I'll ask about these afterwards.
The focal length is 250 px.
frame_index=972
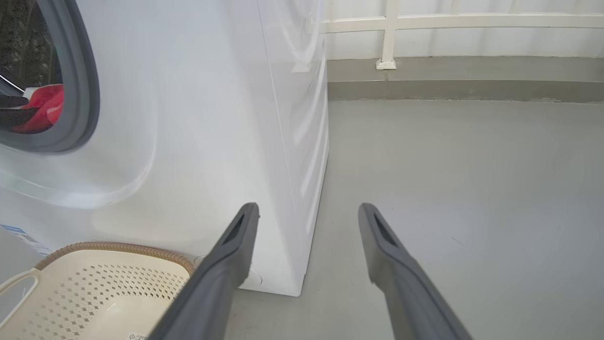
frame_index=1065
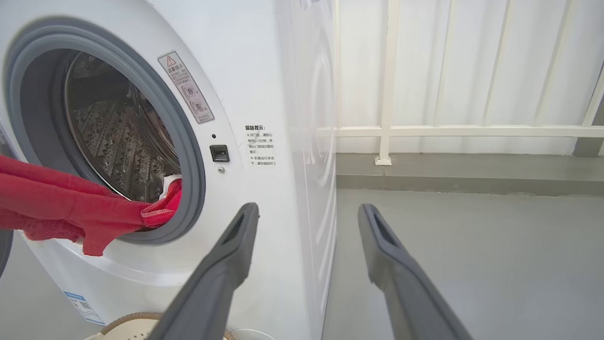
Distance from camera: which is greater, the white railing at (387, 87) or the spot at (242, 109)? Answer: That's the white railing at (387, 87).
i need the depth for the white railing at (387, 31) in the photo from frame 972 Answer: Its depth is about 83.3 centimeters.
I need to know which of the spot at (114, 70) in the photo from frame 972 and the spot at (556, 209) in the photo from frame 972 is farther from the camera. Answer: The spot at (556, 209) in the photo from frame 972, I'd say.
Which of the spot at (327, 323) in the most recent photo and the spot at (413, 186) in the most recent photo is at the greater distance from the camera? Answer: I'd go with the spot at (413, 186) in the most recent photo.
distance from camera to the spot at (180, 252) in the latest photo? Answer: Looks like 40.8 centimeters.
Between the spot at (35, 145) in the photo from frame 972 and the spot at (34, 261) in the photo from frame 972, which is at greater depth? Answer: The spot at (34, 261) in the photo from frame 972 is further.
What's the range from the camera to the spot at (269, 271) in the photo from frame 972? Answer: Looks like 34.2 centimeters.
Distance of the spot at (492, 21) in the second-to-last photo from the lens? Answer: Maybe 76.6 centimeters.
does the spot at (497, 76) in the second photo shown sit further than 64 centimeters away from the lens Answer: Yes.
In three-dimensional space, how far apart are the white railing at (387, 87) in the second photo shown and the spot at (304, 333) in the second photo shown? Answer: Roughly 86.7 centimeters in a straight line.
